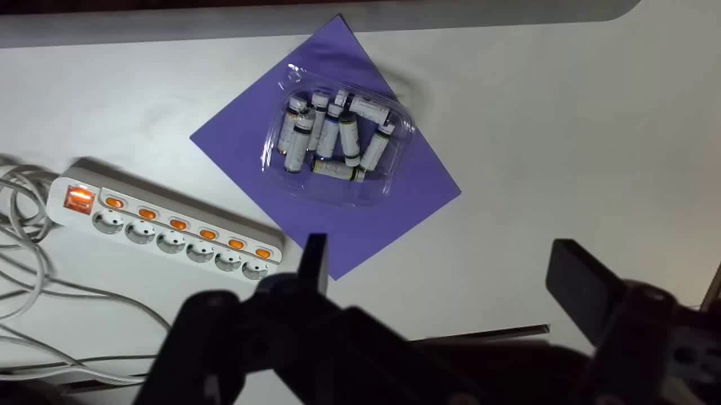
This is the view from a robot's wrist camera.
Which has more distance from the camera: point (176, 139) or point (296, 350)? Reply in plain English. As for point (296, 350) and point (176, 139), the farther away is point (176, 139).
Can you tell how far point (582, 29) is from the camera, in centimetres? Reply in plain English. Relative to the camera, point (582, 29) sits at a depth of 56.8 cm.
dist point (160, 143) to point (296, 350), in centimetres? Reply in plain English. The 3D distance between point (160, 143) and point (296, 350) comes to 53.2 cm.
the depth at point (160, 143), in centimetres? Reply in plain English. The picture puts point (160, 143) at a depth of 56.4 cm.
Distance of point (582, 29) relative to point (176, 139), in centimetres? Reply in plain English. The segment joining point (176, 139) and point (582, 29) has a length of 57.6 cm.
From this vantage point, how far off is point (236, 81), in centimetres? Reply in plain English. Point (236, 81) sits 53.7 cm from the camera.
Estimate the true distance between point (439, 80) and point (236, 81). Measure in centimetres. Reply in plain English. Measured in 3D, the distance from point (439, 80) to point (236, 81) is 27.3 cm.
Please tell me the depth of point (383, 93) as seen from the camera. Measure in centimetres. Reply in plain English. Point (383, 93) appears at a camera distance of 56.6 cm.
